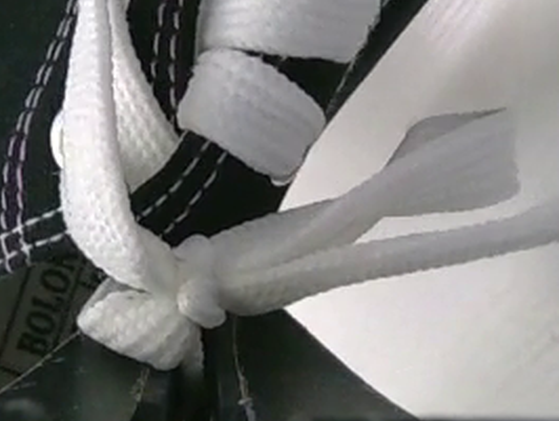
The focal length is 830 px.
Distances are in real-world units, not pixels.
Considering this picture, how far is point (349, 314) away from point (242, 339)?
0.243 meters

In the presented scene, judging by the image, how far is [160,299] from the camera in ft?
0.345

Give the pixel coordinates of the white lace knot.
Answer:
(181,306)

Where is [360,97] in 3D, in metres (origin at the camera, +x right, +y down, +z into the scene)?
(0.032, -0.045, 0.327)

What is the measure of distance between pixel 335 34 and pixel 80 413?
64 millimetres

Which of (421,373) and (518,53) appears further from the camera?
(421,373)

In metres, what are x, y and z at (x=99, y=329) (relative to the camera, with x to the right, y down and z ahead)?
(-0.021, 0.014, 0.097)

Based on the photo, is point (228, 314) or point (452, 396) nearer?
point (228, 314)

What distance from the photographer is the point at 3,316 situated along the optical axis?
133 millimetres

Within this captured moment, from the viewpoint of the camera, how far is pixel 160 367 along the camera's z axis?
3.50 inches

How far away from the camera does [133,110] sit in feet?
0.371

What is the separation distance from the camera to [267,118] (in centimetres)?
11.3

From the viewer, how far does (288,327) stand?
3.99 inches

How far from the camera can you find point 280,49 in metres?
0.112

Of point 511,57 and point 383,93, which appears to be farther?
point 383,93

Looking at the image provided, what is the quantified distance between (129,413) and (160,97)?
0.054 meters

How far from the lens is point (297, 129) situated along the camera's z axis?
0.378 feet

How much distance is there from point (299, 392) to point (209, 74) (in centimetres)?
4.9
